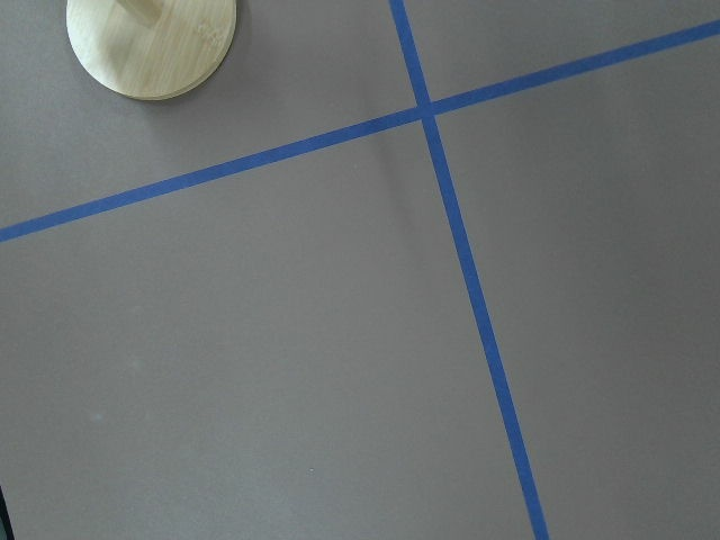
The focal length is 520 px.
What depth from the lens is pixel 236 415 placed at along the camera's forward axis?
39.6cm

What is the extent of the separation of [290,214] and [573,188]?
0.204 metres

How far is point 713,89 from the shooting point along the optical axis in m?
0.364

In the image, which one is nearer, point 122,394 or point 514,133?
point 514,133

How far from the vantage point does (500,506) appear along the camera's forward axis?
0.383 metres

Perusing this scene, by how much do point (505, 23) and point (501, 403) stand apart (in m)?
0.274

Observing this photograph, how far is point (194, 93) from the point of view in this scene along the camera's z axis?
39.0 cm

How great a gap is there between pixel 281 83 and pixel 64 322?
24.7 cm

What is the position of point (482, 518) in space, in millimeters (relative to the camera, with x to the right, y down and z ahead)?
(89, 180, 384)

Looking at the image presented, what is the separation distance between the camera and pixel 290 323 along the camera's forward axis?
0.391 meters

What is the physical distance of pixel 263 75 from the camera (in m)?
0.387

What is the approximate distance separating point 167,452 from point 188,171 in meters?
0.215

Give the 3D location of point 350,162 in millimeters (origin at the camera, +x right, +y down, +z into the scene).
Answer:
(-7, -81, 384)

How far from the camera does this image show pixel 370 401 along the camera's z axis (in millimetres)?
388

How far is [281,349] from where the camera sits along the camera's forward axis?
15.43 inches

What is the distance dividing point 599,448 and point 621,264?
0.133 metres

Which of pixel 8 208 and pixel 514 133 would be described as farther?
pixel 8 208

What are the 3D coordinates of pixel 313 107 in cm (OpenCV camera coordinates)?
(-3.5, -12.2, 38.5)

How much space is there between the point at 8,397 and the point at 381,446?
29.4 centimetres

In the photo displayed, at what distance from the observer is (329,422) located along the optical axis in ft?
1.282
